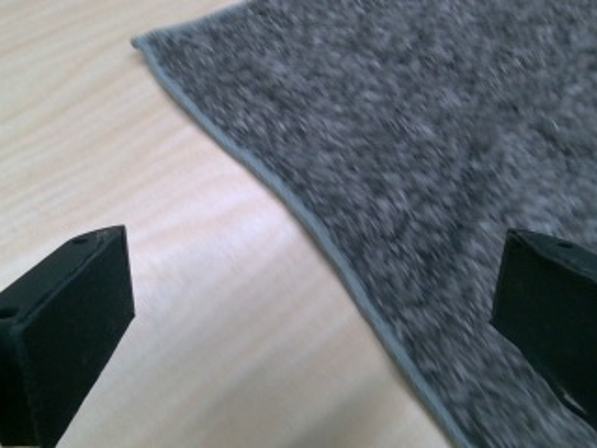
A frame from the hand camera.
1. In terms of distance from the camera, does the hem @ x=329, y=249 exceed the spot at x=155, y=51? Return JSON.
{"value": false}
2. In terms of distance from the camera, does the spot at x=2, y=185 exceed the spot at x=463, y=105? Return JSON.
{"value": false}
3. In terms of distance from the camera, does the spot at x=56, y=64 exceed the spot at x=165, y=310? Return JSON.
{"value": true}
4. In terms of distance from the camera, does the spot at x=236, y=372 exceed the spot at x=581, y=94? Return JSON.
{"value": false}
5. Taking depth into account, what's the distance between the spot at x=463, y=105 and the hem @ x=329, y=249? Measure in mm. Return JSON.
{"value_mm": 99}
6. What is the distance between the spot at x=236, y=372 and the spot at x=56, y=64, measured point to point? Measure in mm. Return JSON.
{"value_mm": 182}
